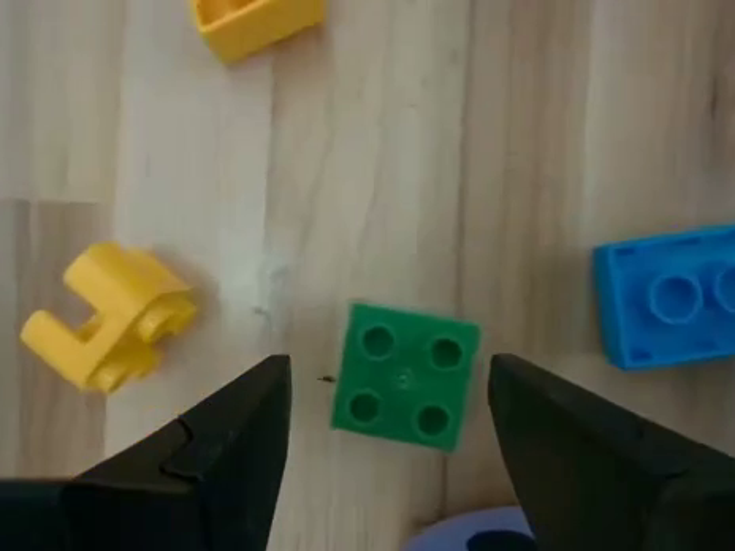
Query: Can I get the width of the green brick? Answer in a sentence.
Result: It's about 3.1 centimetres across.
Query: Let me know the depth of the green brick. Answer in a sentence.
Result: The camera is 12.6 centimetres from the green brick.
